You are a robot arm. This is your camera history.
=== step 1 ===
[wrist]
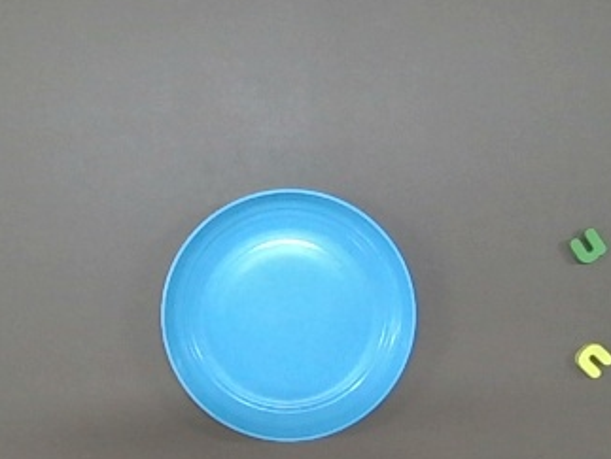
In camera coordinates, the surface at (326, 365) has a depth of 58.5 centimeters.
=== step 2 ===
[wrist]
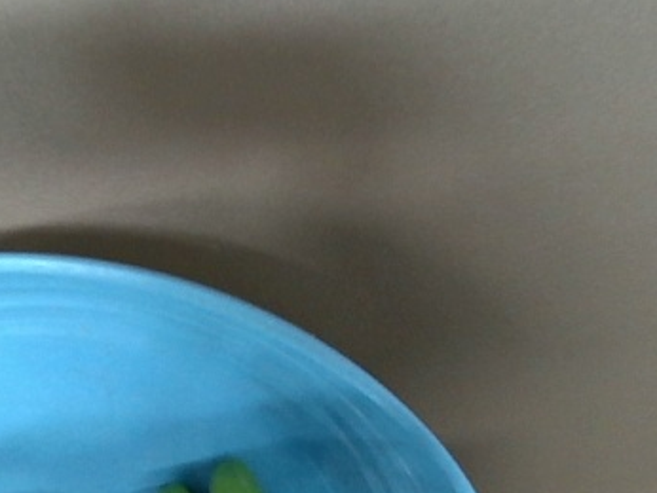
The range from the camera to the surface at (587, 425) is 17.2 centimeters.
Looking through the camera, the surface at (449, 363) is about 16.2 centimeters away.
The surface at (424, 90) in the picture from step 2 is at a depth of 14.2 centimeters.
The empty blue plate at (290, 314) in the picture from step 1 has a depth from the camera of 58.5 centimeters.
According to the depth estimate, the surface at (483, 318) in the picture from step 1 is 60.3 centimeters from the camera.
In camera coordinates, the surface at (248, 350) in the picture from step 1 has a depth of 58.1 centimeters.
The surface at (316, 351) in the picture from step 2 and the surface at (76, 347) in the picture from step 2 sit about 4.7 centimeters from each other.
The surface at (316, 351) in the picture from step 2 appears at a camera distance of 12.9 centimeters.
